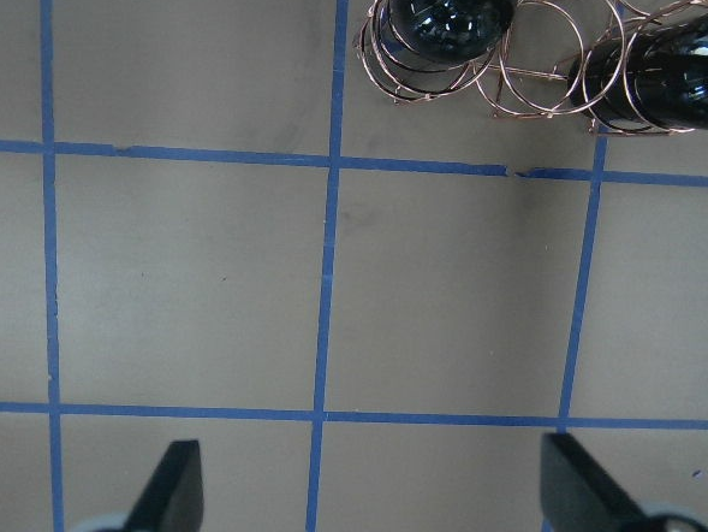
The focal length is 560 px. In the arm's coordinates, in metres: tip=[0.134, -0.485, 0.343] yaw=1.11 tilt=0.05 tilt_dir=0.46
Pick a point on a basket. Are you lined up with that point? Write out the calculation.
Basket: pixel (540, 74)
Where the gripper would land: (326, 262)
Offset right in the image ≈ 0.186 m
Offset up in the image ≈ 0.160 m
Image right, in the arm's axes = (cos(yaw), sin(yaw)) = (cos(1.11), sin(1.11)) = (0.445, 0.896)
Image up, in the arm's axes = (-sin(yaw), cos(yaw)) = (-0.896, 0.445)
Move = offset right × image right + offset up × image up = 0.186 × (0.445, 0.896) + 0.160 × (-0.896, 0.445) = (-0.061, 0.238) m
Target = tip + move = (0.134, -0.485) + (-0.061, 0.238) = (0.073, -0.247) m
Length of the move = √((-0.061)² + 0.238²) = 0.246 m
Lined up (within 0.02 m)? 0.246 ≥ 0.02, so no
